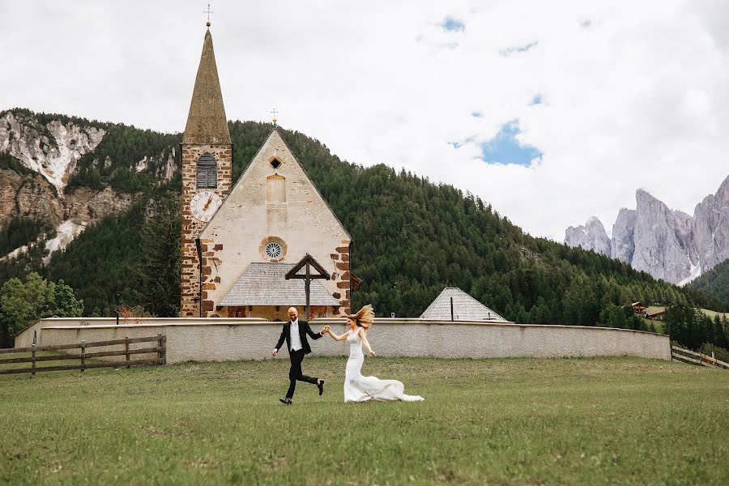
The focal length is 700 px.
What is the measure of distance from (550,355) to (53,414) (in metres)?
18.6

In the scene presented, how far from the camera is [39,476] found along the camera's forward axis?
744cm

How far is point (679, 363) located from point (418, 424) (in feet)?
75.9

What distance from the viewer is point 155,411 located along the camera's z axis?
1179 centimetres

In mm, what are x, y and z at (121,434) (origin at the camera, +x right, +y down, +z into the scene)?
(-3232, 2552, 9352)

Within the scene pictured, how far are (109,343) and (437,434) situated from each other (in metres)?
17.0

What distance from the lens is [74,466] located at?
7867 mm

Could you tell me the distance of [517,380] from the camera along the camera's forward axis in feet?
64.7

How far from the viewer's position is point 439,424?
9.54 meters

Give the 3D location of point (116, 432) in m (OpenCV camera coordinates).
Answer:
(-3.35, 2.56, 9.47)

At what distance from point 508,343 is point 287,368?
8.53m

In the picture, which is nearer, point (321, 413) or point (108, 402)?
point (321, 413)

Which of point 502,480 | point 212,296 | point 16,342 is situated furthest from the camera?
point 16,342

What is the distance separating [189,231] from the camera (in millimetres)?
41094

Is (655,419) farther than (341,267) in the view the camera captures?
No

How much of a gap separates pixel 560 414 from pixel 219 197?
3370 centimetres

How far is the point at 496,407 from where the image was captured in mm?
11195

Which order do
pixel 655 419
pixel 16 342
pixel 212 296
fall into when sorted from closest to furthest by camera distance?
pixel 655 419 → pixel 212 296 → pixel 16 342

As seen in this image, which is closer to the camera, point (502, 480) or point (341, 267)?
point (502, 480)

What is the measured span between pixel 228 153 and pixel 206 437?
34.6 meters

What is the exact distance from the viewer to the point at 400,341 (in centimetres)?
2500

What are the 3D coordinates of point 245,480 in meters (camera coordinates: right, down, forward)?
(-1.22, 2.44, 7.21)

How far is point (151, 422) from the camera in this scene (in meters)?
10.3
